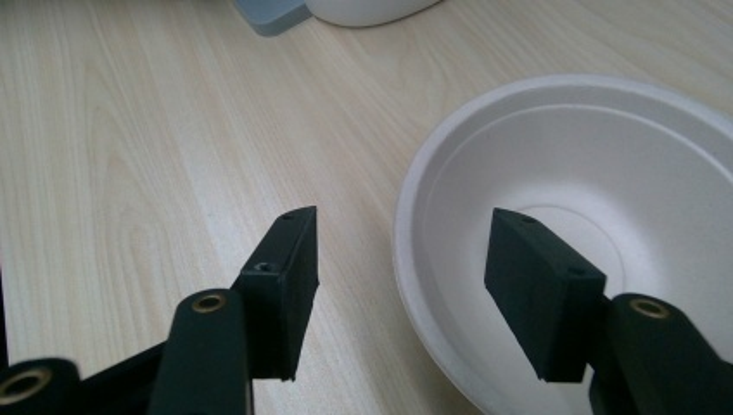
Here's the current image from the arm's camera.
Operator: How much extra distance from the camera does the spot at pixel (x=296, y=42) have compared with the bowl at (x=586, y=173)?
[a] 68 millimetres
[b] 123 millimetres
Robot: [a] 68 millimetres
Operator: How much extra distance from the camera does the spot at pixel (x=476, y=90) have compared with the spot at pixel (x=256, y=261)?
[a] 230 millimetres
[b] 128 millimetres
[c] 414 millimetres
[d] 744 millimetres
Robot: [b] 128 millimetres
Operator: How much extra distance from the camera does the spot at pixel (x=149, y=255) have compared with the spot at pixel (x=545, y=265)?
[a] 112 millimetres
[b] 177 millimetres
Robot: [a] 112 millimetres
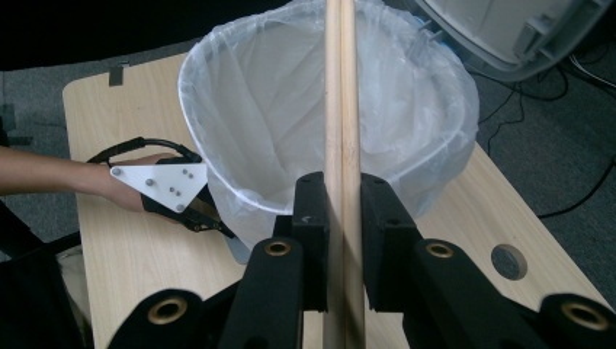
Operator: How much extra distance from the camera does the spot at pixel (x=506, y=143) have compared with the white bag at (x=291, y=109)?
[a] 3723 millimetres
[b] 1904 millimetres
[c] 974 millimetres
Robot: [c] 974 millimetres
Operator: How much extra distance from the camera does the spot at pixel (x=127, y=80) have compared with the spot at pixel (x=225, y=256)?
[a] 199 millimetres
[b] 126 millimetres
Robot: [b] 126 millimetres
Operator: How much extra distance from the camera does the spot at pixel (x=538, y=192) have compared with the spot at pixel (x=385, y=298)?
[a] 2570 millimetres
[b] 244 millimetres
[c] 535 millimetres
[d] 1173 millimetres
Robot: [d] 1173 millimetres
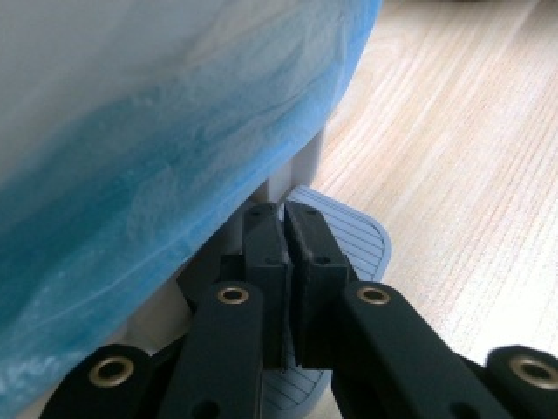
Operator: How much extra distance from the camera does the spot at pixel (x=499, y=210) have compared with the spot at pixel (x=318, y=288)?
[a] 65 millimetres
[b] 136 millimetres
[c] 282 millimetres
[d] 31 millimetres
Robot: [a] 65 millimetres
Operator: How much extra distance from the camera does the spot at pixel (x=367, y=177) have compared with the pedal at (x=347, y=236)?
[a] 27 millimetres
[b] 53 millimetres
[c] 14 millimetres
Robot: [a] 27 millimetres
